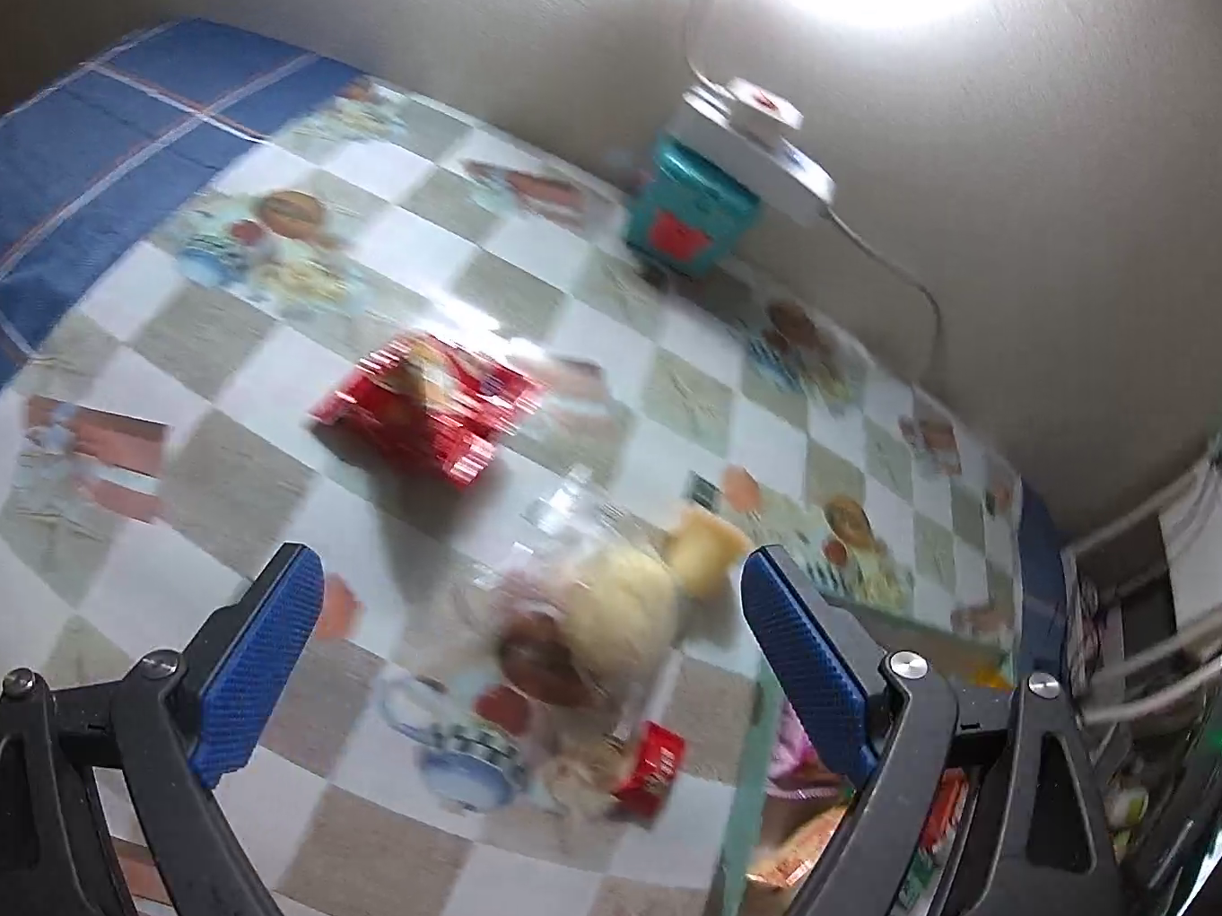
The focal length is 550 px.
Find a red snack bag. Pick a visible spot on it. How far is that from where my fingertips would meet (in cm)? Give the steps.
Where the fingertips would meet: pixel (528, 543), depth ≈ 13.1 cm
Red snack bag: pixel (433, 404), depth ≈ 23.6 cm
Ahead = object depth − fingertip depth = 23.6 − 13.1 = 10.5 cm
Right of the fingertips ≈ -4.1 cm
Down from the fingertips ≈ -3.3 cm
Straight-line distance = √(ahead² + right² + down²) = √(10.5² + (-4.1)² + (-3.3)²) = 11.7 cm
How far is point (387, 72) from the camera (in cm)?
42.5
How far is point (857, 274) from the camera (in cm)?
41.5
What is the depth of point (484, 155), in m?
0.409
